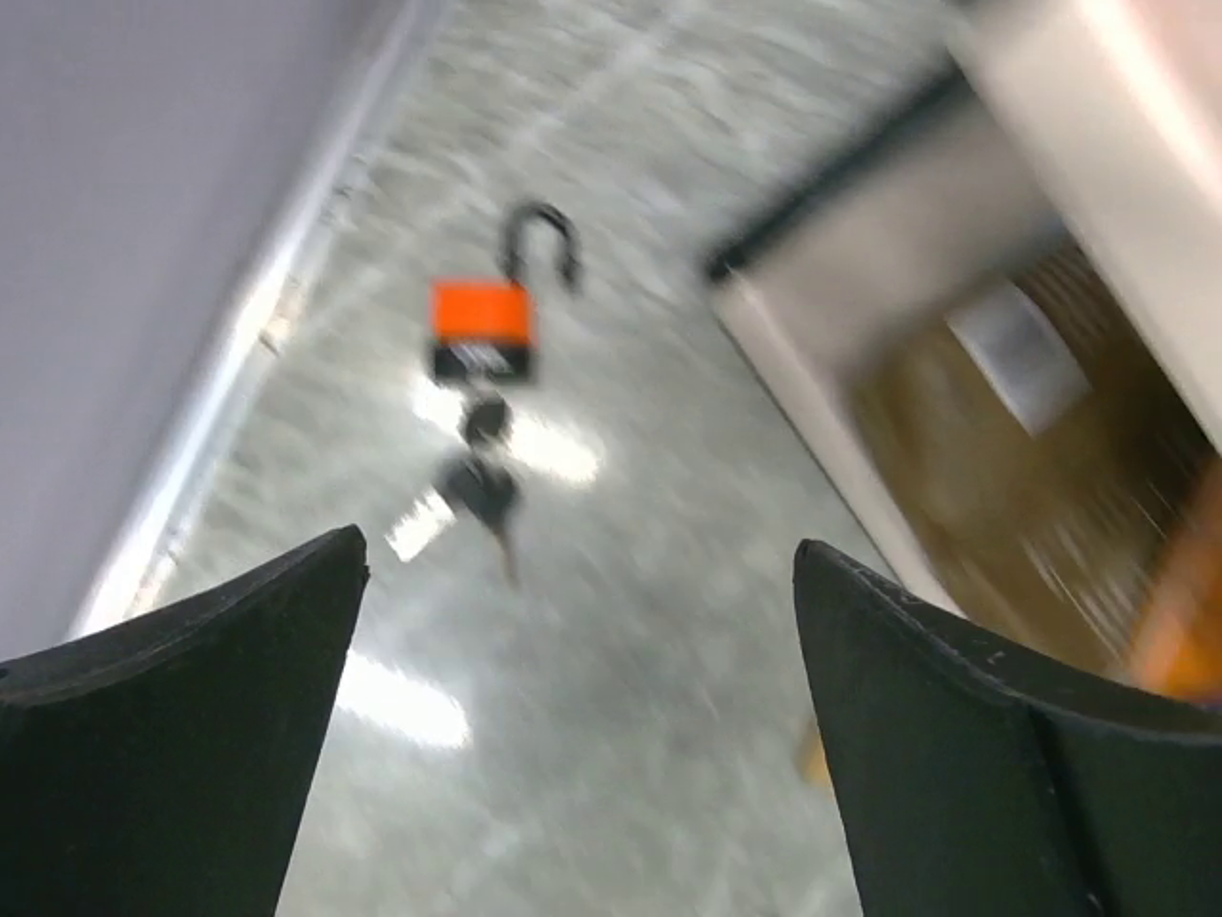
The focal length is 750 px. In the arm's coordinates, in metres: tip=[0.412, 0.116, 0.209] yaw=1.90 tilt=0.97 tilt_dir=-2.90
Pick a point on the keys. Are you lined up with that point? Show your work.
Keys: pixel (480, 490)
Where the gripper would land, going straight down: (541, 535)
Gap right in the image ~ -0.028 m
Gap up in the image ~ 0.020 m
Image right, in the arm's axes = (cos(yaw), sin(yaw)) = (cos(1.90), sin(1.90)) = (-0.323, 0.946)
Image up, in the arm's axes = (-sin(yaw), cos(yaw)) = (-0.946, -0.323)
Move = gap right * image right + gap up * image up = -0.028 * (-0.323, 0.946) + 0.020 * (-0.946, -0.323) = (-0.010, -0.033) m
New position = tip + move = (0.412, 0.116) + (-0.010, -0.033) = (0.402, 0.083) m
Length of the move = sqrt((-0.010)**2 + (-0.033)**2) = 0.034 m
Lined up (within 0.02 m)? 0.034 >= 0.02, so no
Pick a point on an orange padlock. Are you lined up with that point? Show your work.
Orange padlock: pixel (480, 331)
Where the gripper would land, going straight down: (541, 535)
Gap right in the image ~ -0.029 m
Gap up in the image ~ 0.088 m
Image right, in the arm's axes = (cos(yaw), sin(yaw)) = (cos(1.90), sin(1.90)) = (-0.323, 0.946)
Image up, in the arm's axes = (-sin(yaw), cos(yaw)) = (-0.946, -0.323)
Move = gap right * image right + gap up * image up = -0.029 * (-0.323, 0.946) + 0.088 * (-0.946, -0.323) = (-0.074, -0.056) m
New position = tip + move = (0.412, 0.116) + (-0.074, -0.056) = (0.338, 0.060) m
Length of the move = sqrt((-0.074)**2 + (-0.056)**2) = 0.093 m
Lined up (within 0.02 m)? 0.093 >= 0.02, so no
